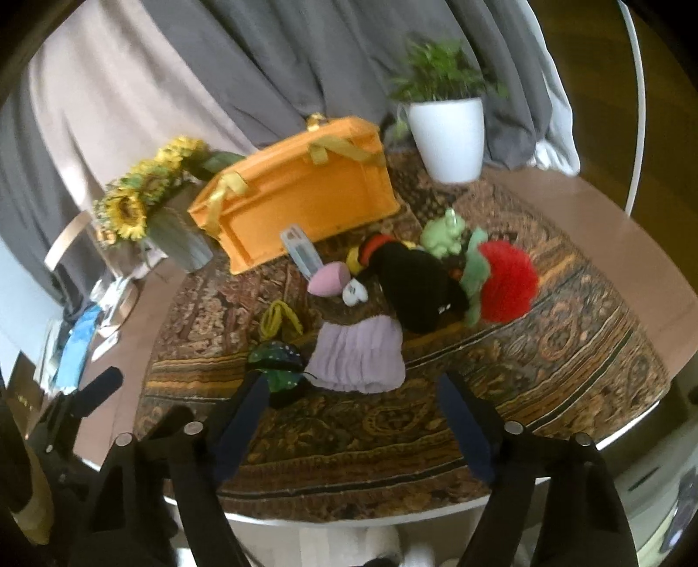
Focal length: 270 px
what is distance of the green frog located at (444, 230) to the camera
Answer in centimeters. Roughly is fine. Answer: approx. 30 cm
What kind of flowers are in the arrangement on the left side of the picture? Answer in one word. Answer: sunflowers
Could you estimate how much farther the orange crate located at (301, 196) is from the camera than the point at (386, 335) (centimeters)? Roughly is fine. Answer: approx. 15 cm
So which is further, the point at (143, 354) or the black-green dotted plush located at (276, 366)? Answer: the point at (143, 354)
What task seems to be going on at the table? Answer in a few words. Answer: tidying up soft toys
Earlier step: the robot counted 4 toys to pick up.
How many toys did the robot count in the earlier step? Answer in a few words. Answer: 4 toys
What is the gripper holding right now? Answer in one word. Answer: nothing
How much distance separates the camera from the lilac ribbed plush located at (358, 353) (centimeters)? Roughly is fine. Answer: approx. 21 cm
